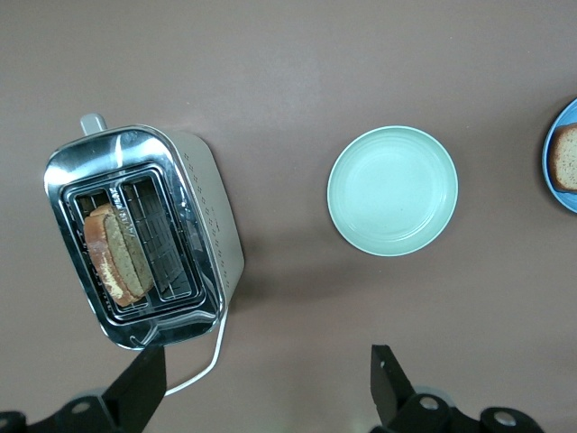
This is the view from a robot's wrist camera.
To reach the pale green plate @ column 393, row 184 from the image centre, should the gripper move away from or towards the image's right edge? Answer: Towards
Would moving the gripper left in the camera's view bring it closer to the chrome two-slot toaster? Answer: Yes
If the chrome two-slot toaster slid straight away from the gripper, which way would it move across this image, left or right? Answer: Left
